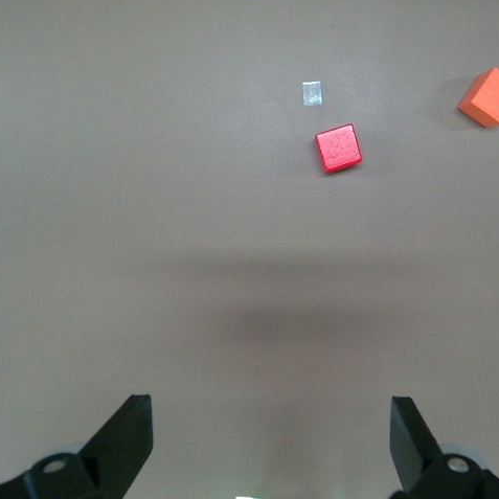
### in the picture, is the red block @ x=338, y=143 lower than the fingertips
no

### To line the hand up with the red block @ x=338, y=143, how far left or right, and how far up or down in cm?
6.0 cm right, 16.8 cm up

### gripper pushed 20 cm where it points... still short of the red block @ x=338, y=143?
yes

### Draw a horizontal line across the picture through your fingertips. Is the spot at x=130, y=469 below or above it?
below

